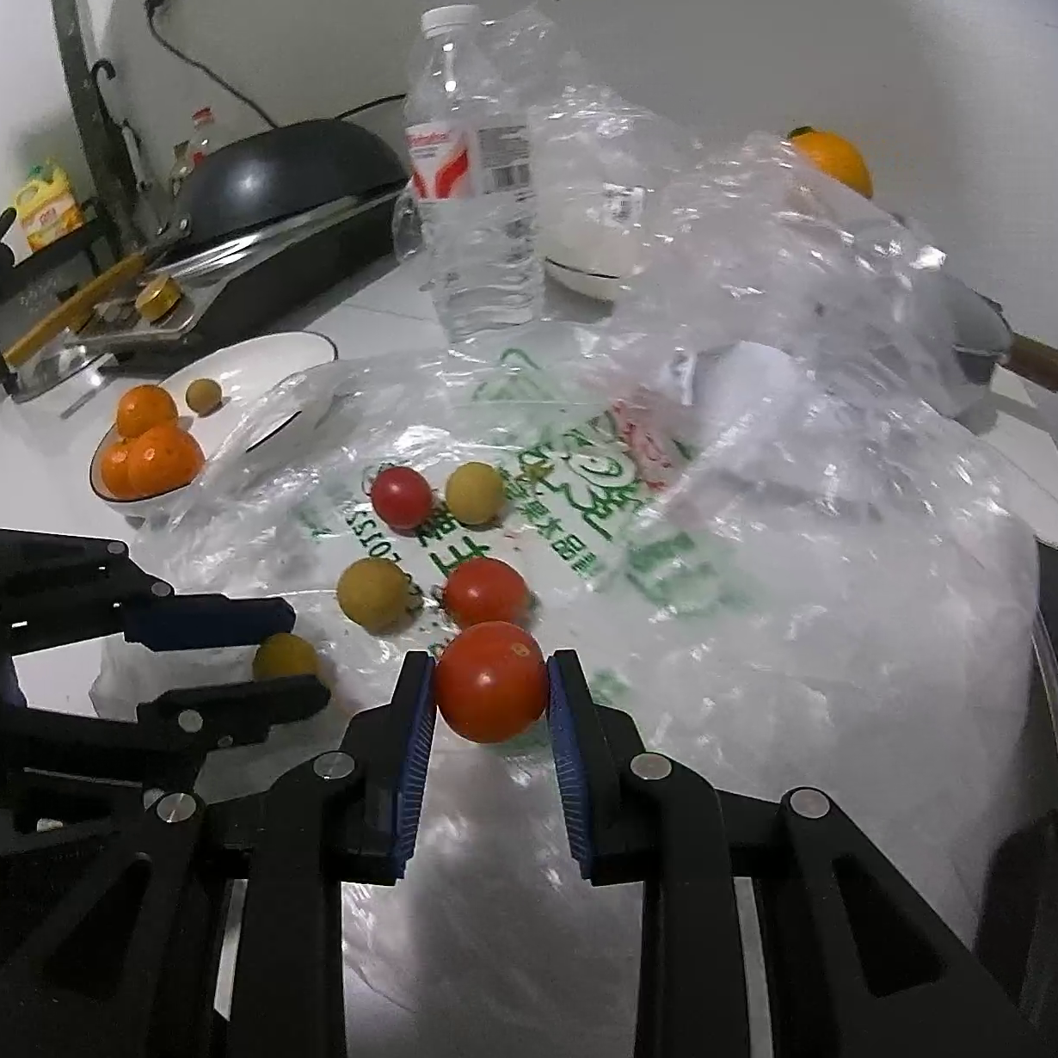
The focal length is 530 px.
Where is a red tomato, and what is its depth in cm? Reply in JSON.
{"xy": [489, 676], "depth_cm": 10.9}
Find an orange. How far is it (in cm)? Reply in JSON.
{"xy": [150, 404], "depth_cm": 28.5}
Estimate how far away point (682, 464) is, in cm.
20.4
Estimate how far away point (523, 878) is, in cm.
11.6
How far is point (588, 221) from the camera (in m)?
0.32
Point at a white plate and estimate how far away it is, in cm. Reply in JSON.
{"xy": [245, 369], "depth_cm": 34.3}
